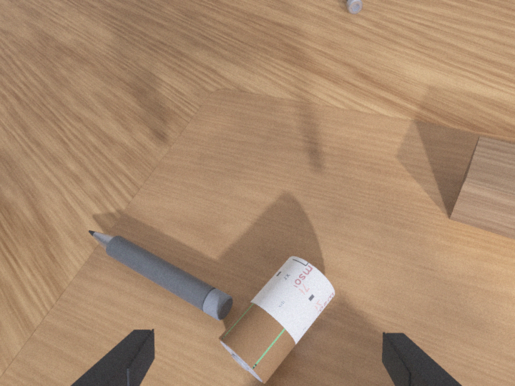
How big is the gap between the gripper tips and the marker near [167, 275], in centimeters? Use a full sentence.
Measured from the fingertips, the marker near [167, 275] is 11.3 cm away.
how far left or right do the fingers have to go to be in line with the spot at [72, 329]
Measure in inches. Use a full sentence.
The left/right gap between the gripper fingers and the spot at [72, 329] measures 4.9 in left.
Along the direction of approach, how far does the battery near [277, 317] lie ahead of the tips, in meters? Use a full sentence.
The approach depth from the fingertips to the battery near [277, 317] is about 0.051 m.
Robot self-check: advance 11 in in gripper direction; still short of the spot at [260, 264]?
Nope.
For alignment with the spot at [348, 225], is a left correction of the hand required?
Nope.
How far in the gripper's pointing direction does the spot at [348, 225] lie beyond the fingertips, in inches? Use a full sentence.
Along where the gripper points, the separation between its tips and the spot at [348, 225] is 4.7 in.
